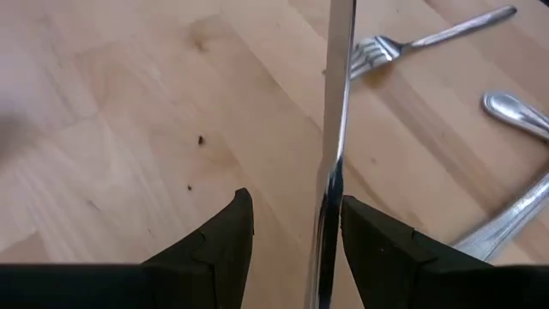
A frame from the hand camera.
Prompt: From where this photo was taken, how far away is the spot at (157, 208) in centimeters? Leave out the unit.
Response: 13.2

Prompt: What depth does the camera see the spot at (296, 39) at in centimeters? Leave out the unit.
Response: 18.2

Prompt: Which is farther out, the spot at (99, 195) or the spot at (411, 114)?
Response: spot at (411, 114)

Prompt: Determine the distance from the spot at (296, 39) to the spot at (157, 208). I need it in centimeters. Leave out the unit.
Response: 13.3

